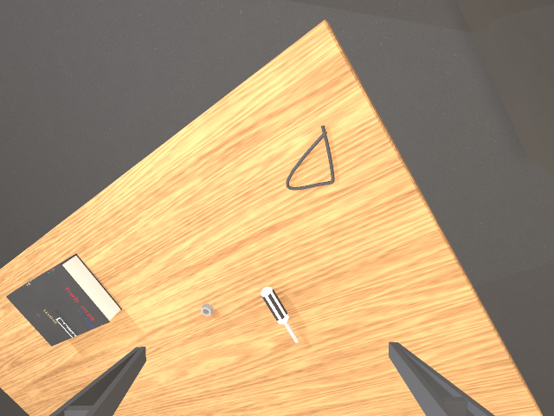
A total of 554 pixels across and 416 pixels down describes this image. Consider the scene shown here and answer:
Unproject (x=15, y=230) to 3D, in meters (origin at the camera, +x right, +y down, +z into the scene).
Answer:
(-1.395, 0.118, 1.785)

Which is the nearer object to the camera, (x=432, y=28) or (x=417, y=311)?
(x=417, y=311)

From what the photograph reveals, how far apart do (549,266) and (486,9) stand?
89.6 cm

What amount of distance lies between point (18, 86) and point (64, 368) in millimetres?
1278

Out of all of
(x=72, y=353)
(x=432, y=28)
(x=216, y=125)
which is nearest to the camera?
(x=216, y=125)

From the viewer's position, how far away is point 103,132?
1394 millimetres

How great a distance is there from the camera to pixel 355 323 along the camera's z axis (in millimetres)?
459

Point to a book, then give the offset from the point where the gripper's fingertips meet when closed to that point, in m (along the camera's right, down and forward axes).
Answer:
[65, 302], offset (-0.346, 0.109, 0.445)

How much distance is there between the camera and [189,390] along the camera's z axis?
0.618m

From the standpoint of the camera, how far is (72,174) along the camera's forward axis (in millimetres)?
1529

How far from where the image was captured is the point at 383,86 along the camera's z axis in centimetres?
106.0

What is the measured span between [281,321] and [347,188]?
0.211 meters

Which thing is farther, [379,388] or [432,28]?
[432,28]

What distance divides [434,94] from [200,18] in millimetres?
797

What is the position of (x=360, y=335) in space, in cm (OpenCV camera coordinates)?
(11.6, 17.8, 46.6)

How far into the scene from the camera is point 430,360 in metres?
0.453

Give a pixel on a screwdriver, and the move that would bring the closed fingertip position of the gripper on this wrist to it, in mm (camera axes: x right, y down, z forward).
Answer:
(277, 308), offset (3, 93, 353)

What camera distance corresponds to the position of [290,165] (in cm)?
39.0

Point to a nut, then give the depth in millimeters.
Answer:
[205, 310], 518 millimeters

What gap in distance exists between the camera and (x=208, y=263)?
482 mm
